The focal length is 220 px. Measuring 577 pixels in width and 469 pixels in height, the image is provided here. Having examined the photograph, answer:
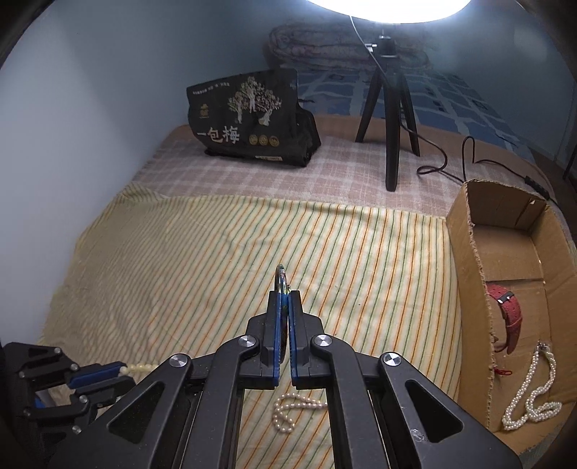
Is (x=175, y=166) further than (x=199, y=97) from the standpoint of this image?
Yes

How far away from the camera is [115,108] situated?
1.099ft

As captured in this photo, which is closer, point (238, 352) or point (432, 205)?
point (238, 352)

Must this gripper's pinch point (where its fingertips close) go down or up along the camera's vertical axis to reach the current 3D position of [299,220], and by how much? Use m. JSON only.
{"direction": "up", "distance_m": 0.059}

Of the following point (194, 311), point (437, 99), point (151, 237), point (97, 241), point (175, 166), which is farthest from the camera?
point (437, 99)

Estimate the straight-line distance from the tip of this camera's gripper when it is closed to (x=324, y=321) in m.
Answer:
0.074

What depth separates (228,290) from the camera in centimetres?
22.1

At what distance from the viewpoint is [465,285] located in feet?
0.481

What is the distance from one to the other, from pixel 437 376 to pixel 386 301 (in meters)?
0.089

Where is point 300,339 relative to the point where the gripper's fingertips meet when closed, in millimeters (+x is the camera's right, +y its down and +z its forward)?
(5, 2, -50)

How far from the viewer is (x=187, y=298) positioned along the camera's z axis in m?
0.224

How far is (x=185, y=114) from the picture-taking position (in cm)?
54.0

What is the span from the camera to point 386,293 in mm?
187

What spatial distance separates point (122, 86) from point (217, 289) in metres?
0.530

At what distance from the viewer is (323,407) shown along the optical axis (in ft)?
0.455

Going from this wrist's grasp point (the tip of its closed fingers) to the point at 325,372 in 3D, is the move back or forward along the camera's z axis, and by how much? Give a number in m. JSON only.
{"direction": "back", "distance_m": 0.063}

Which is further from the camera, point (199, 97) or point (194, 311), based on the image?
point (199, 97)

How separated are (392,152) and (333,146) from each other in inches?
4.65

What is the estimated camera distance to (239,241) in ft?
0.837

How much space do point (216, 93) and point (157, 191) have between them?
0.687ft

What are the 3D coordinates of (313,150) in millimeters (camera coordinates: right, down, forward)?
(48, -143, 332)

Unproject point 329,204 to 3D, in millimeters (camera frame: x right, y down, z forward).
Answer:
(53, -40, 250)

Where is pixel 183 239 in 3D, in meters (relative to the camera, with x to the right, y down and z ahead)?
(-0.135, 0.000, 0.277)

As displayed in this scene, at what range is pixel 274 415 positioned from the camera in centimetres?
14.0

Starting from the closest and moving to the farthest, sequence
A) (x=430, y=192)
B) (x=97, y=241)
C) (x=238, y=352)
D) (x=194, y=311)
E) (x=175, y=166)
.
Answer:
1. (x=238, y=352)
2. (x=194, y=311)
3. (x=430, y=192)
4. (x=97, y=241)
5. (x=175, y=166)

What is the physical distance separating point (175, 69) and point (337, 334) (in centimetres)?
72.0
